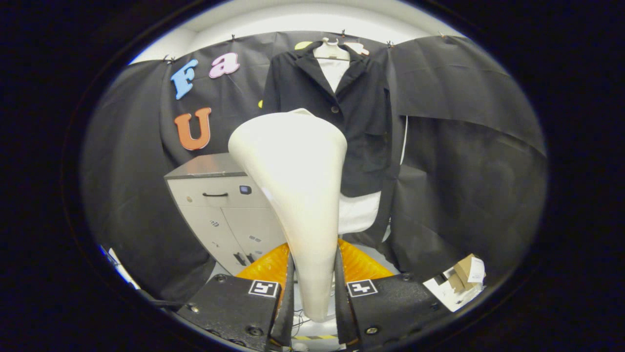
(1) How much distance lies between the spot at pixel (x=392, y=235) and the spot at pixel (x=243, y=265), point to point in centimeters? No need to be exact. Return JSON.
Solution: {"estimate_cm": 114}
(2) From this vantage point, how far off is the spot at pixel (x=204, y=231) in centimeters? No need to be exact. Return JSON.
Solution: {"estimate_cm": 55}
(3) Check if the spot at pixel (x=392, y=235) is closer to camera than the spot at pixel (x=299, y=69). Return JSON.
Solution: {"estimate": false}
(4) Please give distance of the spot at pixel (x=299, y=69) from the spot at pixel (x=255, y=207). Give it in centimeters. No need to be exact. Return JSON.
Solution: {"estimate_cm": 56}
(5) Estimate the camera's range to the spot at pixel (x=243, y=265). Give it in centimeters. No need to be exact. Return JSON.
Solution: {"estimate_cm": 67}
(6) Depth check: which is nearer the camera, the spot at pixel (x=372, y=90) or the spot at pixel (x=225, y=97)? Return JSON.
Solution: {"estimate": "spot at pixel (x=372, y=90)"}
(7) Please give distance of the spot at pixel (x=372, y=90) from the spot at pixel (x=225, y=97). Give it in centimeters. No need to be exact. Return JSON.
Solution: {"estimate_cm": 80}
